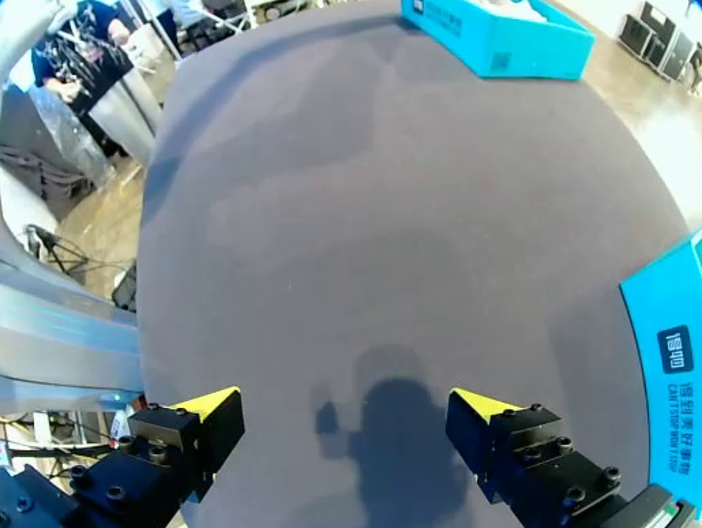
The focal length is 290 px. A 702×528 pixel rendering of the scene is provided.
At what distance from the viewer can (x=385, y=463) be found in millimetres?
231

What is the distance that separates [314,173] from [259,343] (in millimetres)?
221

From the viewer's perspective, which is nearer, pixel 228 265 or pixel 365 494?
pixel 365 494

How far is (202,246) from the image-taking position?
349 millimetres

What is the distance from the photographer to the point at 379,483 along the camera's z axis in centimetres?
22.3

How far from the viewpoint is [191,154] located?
0.425 m

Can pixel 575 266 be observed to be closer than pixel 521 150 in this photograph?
Yes

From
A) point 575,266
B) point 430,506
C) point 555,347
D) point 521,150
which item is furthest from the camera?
point 521,150

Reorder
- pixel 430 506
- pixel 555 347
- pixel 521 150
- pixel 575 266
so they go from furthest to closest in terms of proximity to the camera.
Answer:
pixel 521 150 > pixel 575 266 > pixel 555 347 > pixel 430 506

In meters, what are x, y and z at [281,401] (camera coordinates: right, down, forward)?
(-0.072, 0.142, 0.267)

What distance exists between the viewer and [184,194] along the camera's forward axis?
0.392m

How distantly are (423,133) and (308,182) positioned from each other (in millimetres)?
174

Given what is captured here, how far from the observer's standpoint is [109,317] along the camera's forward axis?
0.518 meters

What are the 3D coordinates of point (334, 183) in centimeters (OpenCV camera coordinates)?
(-2.0, -10.2, 35.1)

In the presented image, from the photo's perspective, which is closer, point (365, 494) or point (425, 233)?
point (365, 494)

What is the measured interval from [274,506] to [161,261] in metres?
0.359

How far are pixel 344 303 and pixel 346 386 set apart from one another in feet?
0.281

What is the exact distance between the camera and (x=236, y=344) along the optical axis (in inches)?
11.61

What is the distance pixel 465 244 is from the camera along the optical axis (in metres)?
0.300

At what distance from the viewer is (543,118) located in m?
0.358

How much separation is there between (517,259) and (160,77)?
3.767m

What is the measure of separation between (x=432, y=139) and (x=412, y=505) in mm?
443

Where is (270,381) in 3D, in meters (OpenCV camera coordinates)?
(-0.085, 0.123, 0.276)
